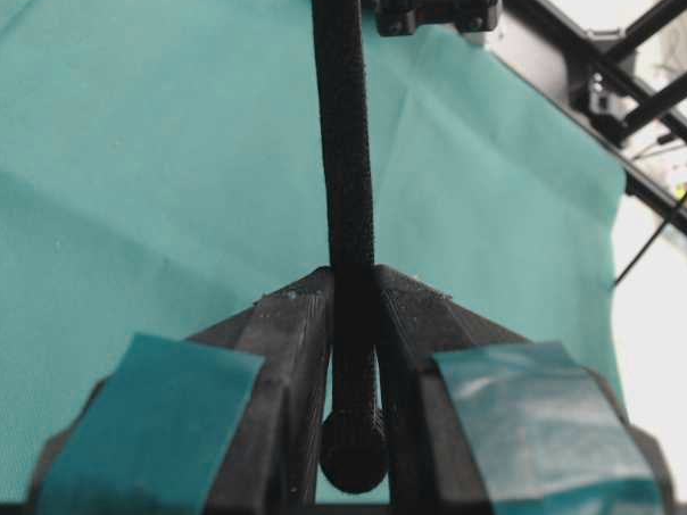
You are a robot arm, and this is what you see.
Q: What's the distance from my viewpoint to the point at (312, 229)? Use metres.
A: 0.427 metres
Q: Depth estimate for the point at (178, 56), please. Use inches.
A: 17.2 inches
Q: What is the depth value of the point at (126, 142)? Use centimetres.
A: 38.0 centimetres
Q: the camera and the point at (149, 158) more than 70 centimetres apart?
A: no
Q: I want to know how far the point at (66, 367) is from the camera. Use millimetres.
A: 301 millimetres
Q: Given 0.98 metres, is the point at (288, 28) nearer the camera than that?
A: yes
